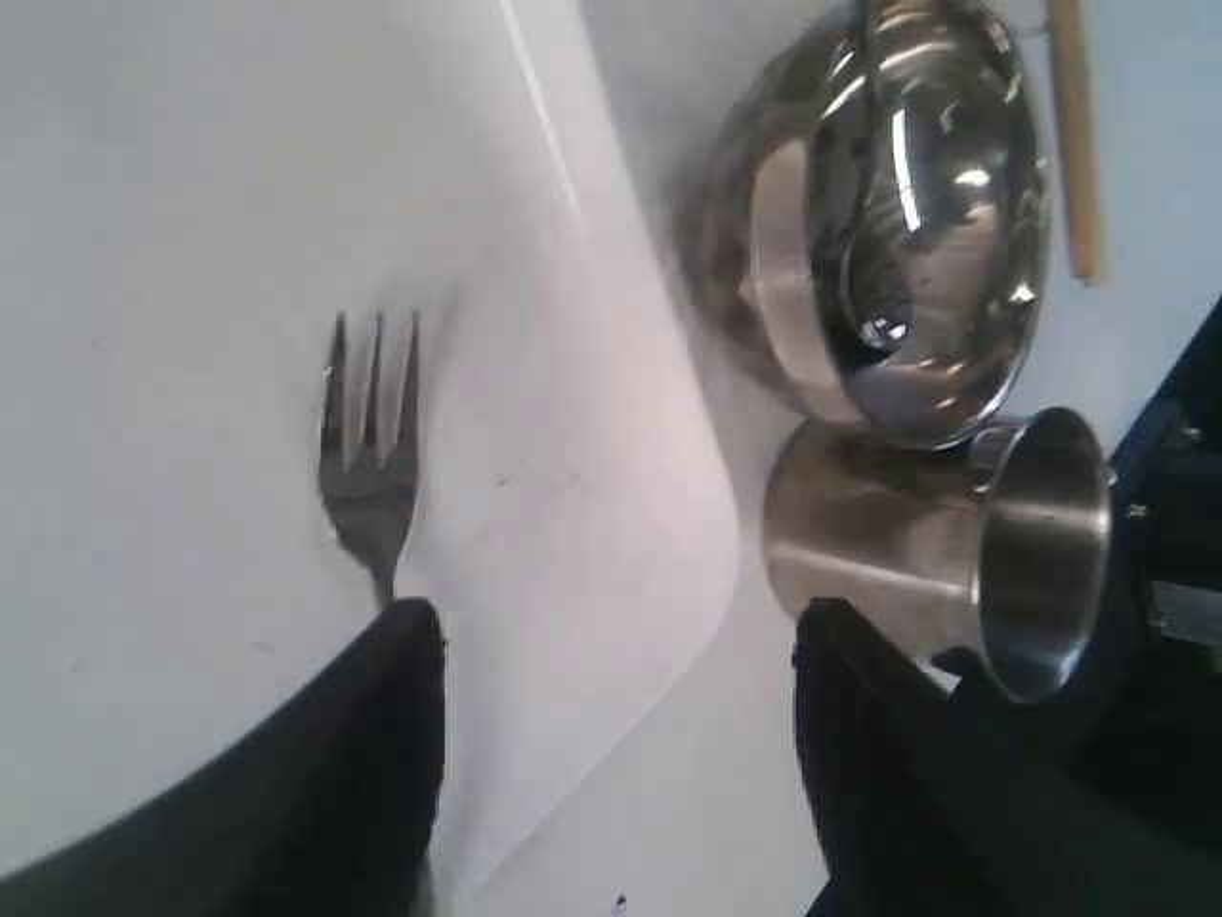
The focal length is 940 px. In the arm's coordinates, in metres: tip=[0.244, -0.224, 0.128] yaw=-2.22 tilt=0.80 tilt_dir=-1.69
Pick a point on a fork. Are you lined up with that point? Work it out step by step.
Fork: pixel (373, 461)
Spot straight below the gripper: (302, 575)
Gap right in the picture: about 0.014 m
Gap up in the picture: about 0.023 m
Picture right, in the arm's axes = (cos(yaw), sin(yaw)) = (cos(-2.22), sin(-2.22)) = (-0.605, -0.797)
Picture up, in the arm's axes = (-sin(yaw), cos(yaw)) = (0.797, -0.605)
Move = gap right * picture right + gap up * picture up = 0.014 * (-0.605, -0.797) + 0.023 * (0.797, -0.605) = (0.010, -0.025) m
New position = tip + move = (0.244, -0.224) + (0.010, -0.025) = (0.254, -0.249) m
Length of the move = sqrt(0.010^2 + (-0.025)^2) = 0.027 m
Lined up (within 0.02 m)? 0.027 >= 0.02, so no
